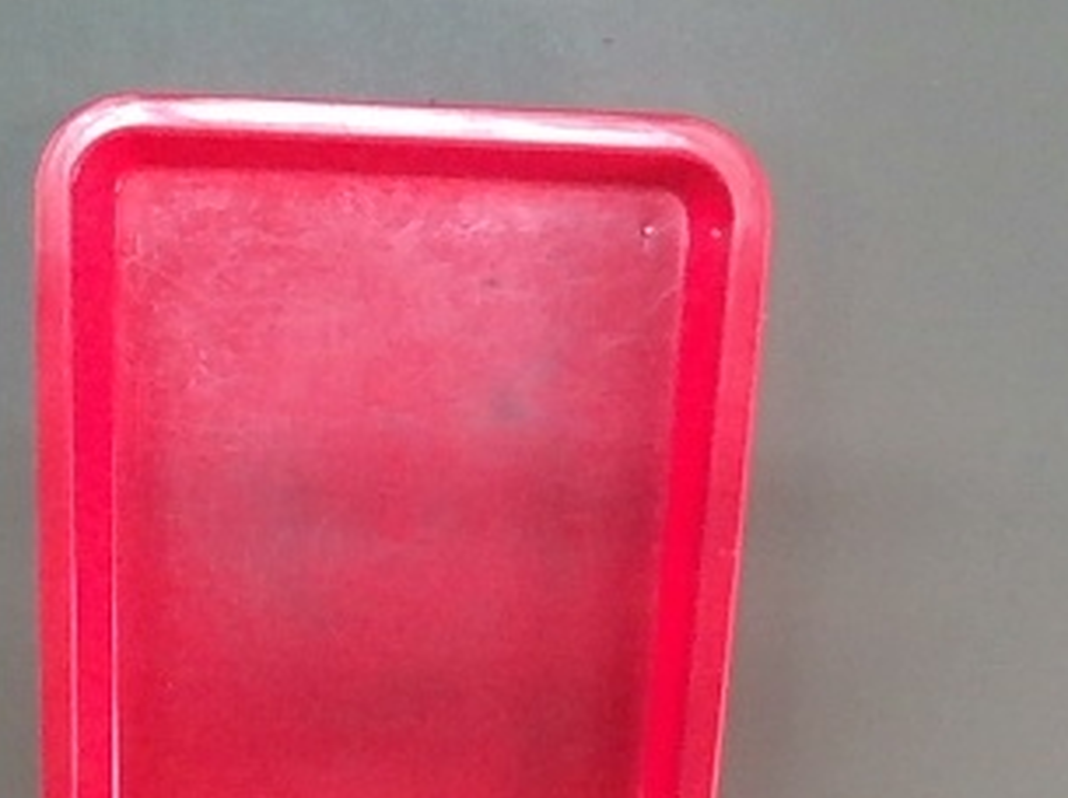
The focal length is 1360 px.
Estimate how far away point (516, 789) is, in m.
0.560
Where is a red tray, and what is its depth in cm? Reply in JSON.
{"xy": [397, 372], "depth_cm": 52.5}
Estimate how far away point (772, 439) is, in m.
0.528
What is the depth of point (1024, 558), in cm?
53.5
